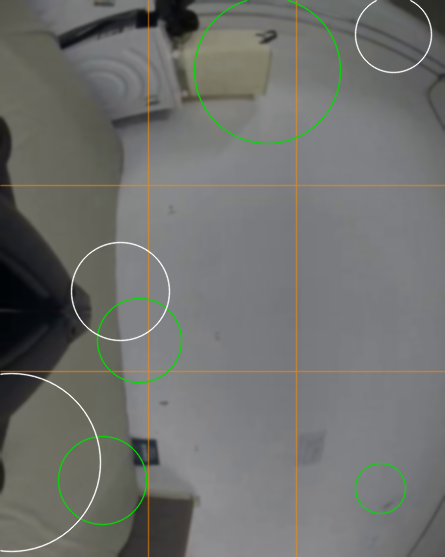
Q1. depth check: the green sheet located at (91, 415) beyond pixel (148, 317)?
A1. No

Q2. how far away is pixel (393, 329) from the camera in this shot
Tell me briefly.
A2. The camera is 116 cm from pixel (393, 329).

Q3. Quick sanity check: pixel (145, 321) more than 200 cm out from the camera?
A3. No

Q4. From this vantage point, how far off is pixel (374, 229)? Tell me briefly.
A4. It's roughly 123 cm from the lens.

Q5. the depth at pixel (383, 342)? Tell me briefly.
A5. 115 cm from the camera.

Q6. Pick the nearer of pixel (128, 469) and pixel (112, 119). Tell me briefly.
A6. The nearer one is pixel (128, 469).

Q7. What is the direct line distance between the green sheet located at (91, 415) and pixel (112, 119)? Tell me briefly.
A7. approx 148 cm

